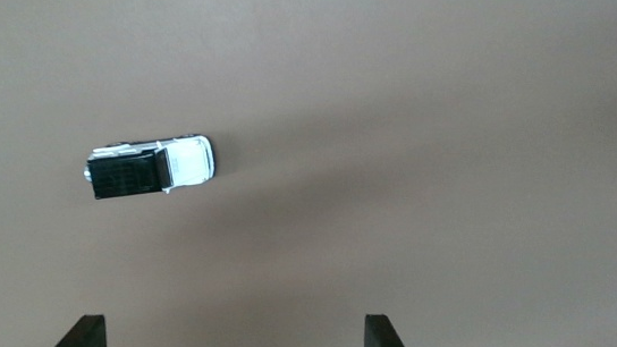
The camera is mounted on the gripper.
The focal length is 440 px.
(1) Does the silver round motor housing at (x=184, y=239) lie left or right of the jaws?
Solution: no silver round motor housing in this image
(2) Which direction, up or down in its own view, must the hand go to point right at the jeep toy at (x=149, y=168)?
Solution: up
